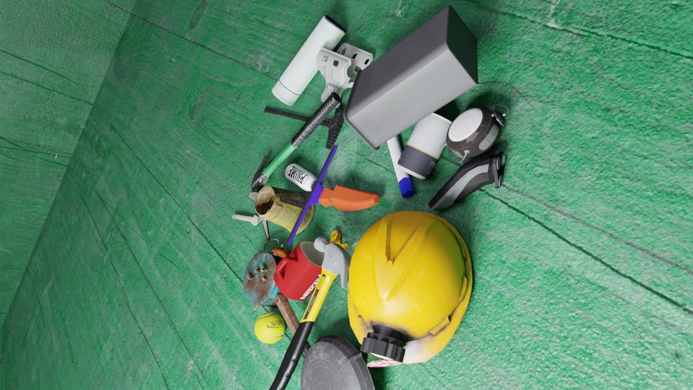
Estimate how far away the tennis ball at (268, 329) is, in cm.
107.2
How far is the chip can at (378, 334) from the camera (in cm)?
87.9
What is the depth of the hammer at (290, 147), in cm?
116.2
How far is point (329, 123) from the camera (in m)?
1.23
